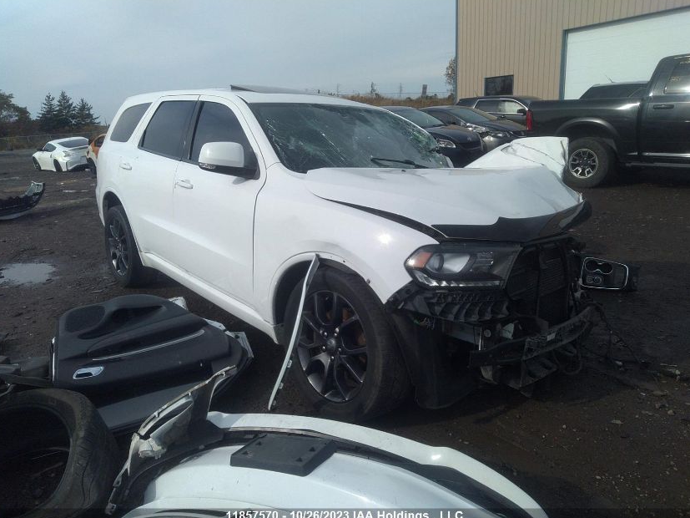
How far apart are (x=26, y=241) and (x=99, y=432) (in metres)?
7.85

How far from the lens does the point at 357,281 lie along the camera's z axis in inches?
112

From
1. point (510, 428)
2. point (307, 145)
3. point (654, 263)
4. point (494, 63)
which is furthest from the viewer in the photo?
point (494, 63)

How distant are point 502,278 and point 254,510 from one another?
5.30 feet

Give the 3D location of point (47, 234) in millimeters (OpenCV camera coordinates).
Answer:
(-4810, -399, 9204)

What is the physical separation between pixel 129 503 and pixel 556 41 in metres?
23.6

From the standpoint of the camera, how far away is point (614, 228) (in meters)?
7.55

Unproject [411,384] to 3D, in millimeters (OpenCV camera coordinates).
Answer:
(343, 644, 2915)

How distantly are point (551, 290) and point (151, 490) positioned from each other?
2.22 meters

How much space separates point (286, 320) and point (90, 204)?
34.5 ft

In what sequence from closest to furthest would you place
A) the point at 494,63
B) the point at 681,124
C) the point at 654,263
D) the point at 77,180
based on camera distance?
the point at 654,263, the point at 681,124, the point at 77,180, the point at 494,63

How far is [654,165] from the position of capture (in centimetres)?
931

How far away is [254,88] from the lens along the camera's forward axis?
14.8ft

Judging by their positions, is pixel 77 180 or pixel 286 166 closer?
pixel 286 166

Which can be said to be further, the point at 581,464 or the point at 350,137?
the point at 350,137

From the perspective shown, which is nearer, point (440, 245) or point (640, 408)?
point (440, 245)

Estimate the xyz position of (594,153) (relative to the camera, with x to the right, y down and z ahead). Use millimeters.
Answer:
(4360, -1845, 9934)

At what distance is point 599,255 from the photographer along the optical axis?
6328mm

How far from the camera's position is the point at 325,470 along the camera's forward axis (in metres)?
1.56

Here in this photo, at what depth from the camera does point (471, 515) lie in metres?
1.46

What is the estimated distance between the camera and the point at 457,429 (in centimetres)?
304

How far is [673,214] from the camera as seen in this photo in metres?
8.09

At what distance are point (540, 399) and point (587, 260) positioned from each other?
63.5 inches
